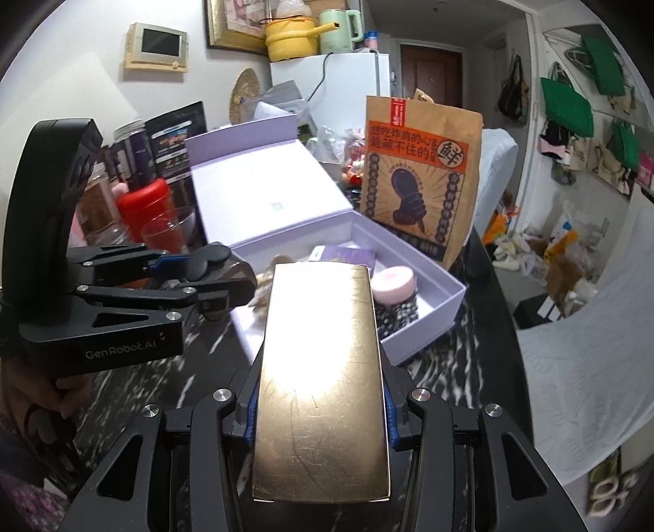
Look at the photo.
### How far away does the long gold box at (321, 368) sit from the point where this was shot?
roughly 8.7 centimetres

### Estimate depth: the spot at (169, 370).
roughly 23.2 centimetres

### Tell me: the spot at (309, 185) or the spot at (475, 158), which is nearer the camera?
the spot at (475, 158)

